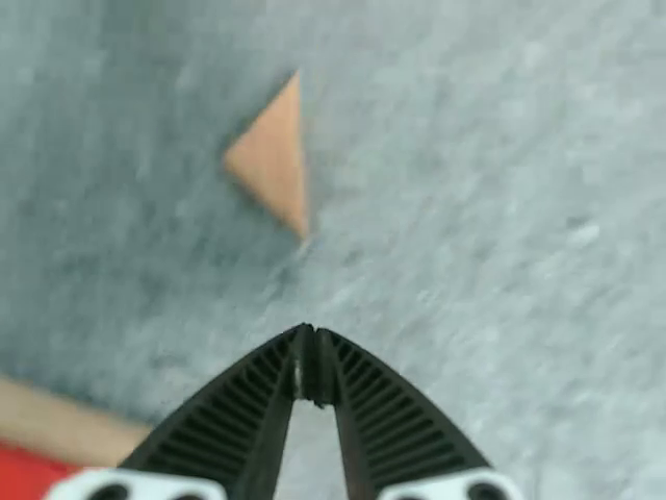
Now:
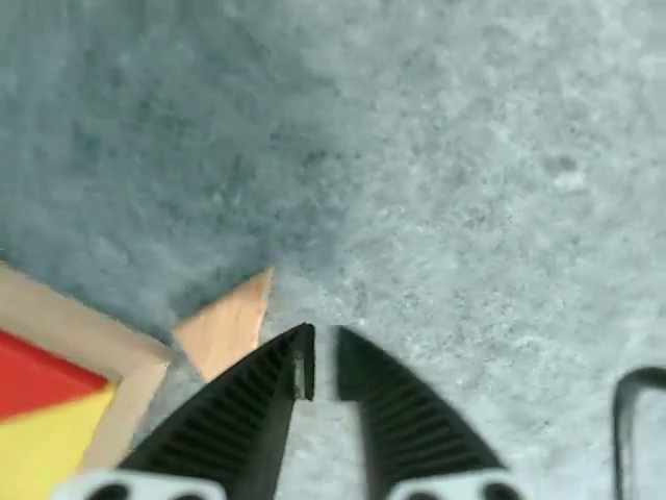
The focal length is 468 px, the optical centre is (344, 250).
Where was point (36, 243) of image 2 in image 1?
[117, 378]
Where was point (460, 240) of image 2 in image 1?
[498, 309]
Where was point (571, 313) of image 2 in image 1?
[623, 361]
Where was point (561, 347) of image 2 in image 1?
[622, 397]
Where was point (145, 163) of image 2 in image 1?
[206, 290]
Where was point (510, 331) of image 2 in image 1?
[568, 390]
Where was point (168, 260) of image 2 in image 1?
hidden
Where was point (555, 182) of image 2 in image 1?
[572, 242]
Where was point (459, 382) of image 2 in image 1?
[531, 451]
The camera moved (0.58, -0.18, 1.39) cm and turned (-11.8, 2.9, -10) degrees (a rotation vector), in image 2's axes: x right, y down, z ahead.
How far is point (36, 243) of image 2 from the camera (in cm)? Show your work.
In image 1: (117, 378)
Lens distortion: small
Without the rotation = (117, 378) rotated by (11.8, -2.9, 10) degrees = (83, 238)
Disparity in x = 83 − 36 = 47 px
Pixels from centre = 83 − 344 = -261 px
Depth = (focal length × move right − pixels from centre × move ahead) ÷ disparity = (468 × 0.58 − (-261) × 1.39) ÷ 47 = (271.44 − (-362.79)) ÷ 47 = 634.23 ÷ 47 = 13.5 cm
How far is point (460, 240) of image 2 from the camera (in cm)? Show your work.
In image 1: (498, 309)
Lens distortion: small
Without the rotation = (498, 309) rotated by (11.8, -2.9, 10) degrees = (467, 236)
Disparity in x = 467 − 460 = 7 px, too small to triangulate
Depth ≈ 14.6 cm
